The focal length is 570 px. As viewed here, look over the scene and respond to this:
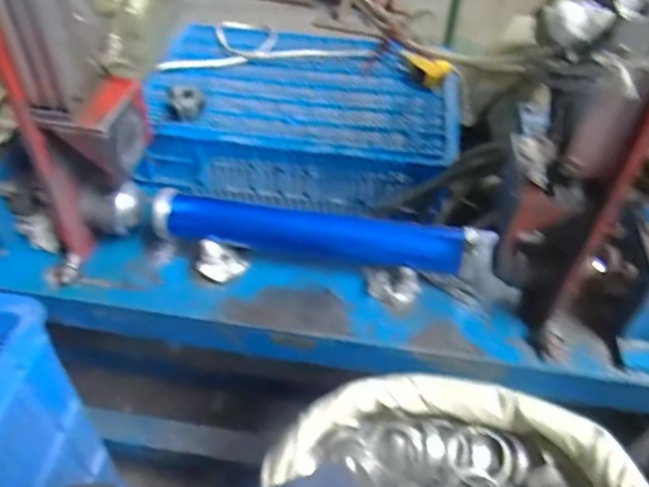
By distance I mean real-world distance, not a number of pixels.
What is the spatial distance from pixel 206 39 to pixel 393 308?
0.857 m

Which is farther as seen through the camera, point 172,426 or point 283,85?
point 283,85

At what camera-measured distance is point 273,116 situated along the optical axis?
107.4 centimetres

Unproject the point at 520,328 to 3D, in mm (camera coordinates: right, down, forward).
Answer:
(211, 92, 612)

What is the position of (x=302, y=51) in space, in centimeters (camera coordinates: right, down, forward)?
(-4.7, -40.5, 120.7)

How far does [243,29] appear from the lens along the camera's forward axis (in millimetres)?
1283

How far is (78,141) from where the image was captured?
0.539m

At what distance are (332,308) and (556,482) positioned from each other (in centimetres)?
28.0

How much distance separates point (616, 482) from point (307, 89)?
889mm

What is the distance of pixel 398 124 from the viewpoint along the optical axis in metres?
1.090

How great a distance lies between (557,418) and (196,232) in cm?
41.8

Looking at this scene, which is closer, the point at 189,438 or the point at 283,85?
the point at 189,438

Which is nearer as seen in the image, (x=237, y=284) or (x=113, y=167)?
(x=113, y=167)

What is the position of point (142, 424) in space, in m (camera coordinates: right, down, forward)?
(-0.281, 0.279, 0.882)

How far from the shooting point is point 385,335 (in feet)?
1.975

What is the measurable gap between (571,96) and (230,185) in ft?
2.514

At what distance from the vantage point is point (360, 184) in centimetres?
106.9

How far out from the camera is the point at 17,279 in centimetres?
64.4

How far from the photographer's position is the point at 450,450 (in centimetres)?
58.9

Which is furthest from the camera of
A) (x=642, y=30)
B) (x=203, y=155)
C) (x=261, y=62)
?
(x=261, y=62)

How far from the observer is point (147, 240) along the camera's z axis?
66.0 centimetres

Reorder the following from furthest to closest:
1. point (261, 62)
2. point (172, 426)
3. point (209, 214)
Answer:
point (261, 62)
point (172, 426)
point (209, 214)

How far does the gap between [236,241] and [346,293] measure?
140mm
